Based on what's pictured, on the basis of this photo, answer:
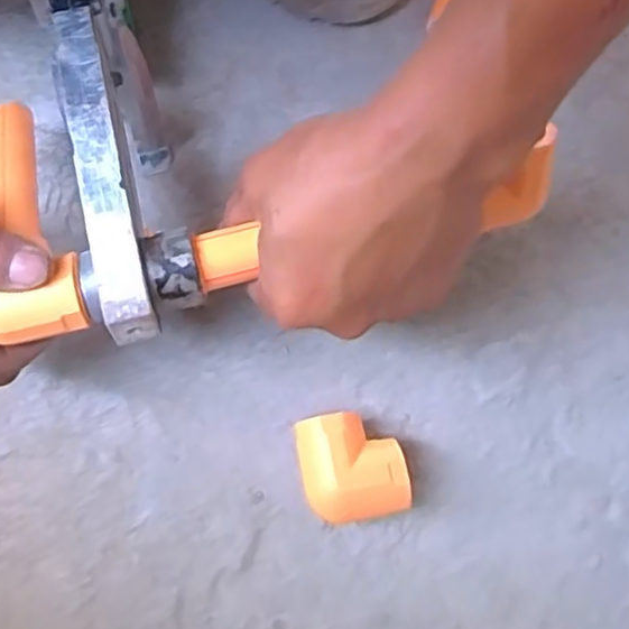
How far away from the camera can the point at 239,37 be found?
49.2 centimetres

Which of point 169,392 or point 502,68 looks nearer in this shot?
point 502,68

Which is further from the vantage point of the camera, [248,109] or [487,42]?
[248,109]

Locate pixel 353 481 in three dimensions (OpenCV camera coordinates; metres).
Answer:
(0.017, 0.077, 0.378)

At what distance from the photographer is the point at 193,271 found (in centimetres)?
31.8

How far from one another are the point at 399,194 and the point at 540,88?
0.203 ft

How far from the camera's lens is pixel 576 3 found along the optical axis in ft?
0.814

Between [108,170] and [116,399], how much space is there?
0.150 metres

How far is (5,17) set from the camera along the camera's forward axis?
0.484 m

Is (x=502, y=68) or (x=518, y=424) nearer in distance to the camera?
(x=502, y=68)

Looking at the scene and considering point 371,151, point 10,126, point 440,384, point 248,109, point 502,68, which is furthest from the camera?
point 248,109

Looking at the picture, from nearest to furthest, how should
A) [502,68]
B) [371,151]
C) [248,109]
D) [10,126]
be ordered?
[502,68] < [371,151] < [10,126] < [248,109]

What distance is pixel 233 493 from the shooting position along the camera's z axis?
0.408 meters

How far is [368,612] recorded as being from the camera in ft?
1.305

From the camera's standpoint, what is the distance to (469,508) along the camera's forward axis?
1.349 ft

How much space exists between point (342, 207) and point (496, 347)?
0.184 m

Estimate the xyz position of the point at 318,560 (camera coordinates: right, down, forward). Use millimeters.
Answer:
(0, 119, 402)

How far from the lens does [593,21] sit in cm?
25.7

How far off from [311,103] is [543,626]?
314mm

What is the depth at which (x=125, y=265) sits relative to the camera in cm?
30.8

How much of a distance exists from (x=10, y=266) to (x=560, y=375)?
0.978 feet

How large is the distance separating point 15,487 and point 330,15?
34.5cm

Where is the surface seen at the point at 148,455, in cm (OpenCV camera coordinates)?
(-8.9, 7.3, 41.0)
